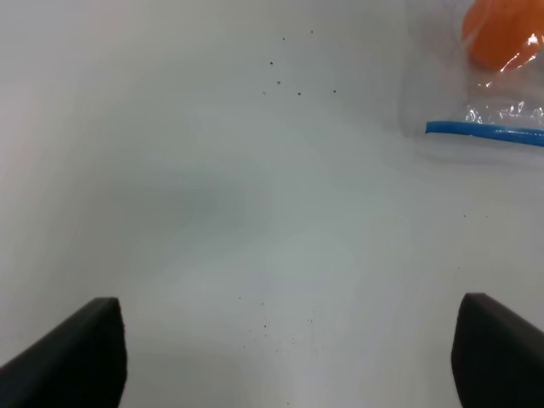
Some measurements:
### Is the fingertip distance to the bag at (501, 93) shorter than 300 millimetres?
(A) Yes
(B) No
(B) No

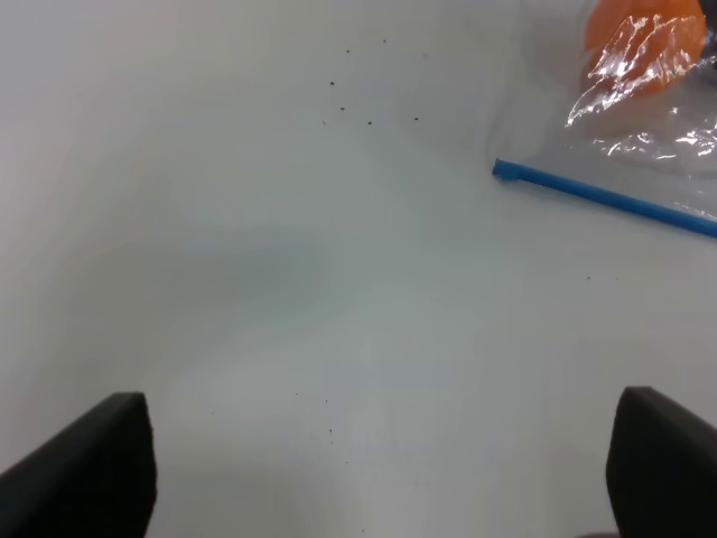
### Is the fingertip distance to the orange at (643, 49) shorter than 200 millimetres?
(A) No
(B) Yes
(A) No

